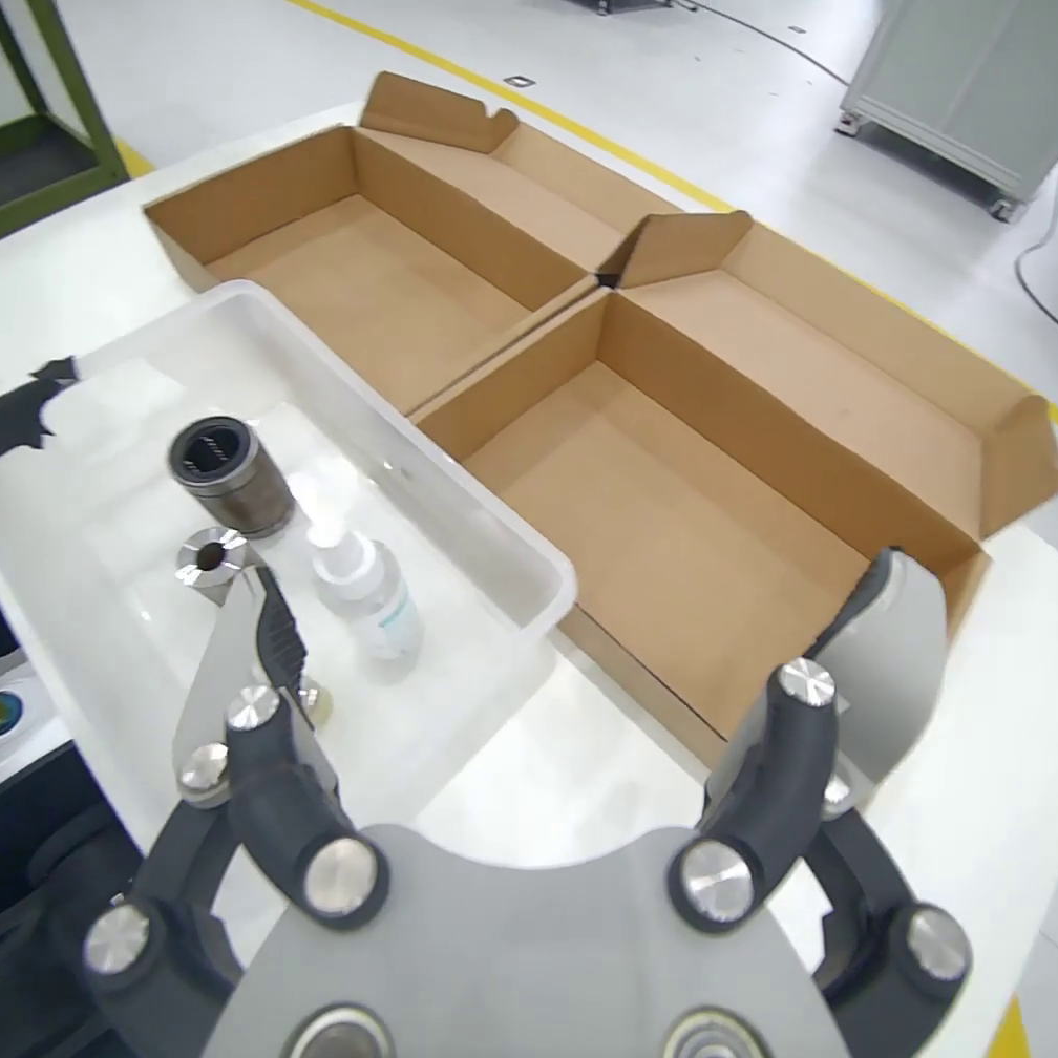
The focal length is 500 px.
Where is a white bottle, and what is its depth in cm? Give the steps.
Position in the image: (356, 571)
Opposite edges: (327, 605), (400, 576)
Size in pixels = sqrt((400 - 327)^2 + (605 - 576)^2) = 79 px
Actual size: about 3.4 cm
Depth = focal length * actual size / size in pixels = 500 * 3.4 / 79 = 21.5 cm
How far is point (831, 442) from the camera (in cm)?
33.5
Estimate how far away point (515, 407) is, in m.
0.39
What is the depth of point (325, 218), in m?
0.49
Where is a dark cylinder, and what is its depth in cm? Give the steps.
Position in the image: (258, 509)
Opposite edges: (204, 506), (262, 448)
Size in pixels = sqrt((262 - 204)^2 + (506 - 448)^2) = 82 px
Actual size: about 4.7 cm
Depth = focal length * actual size / size in pixels = 500 * 4.7 / 82 = 28.7 cm
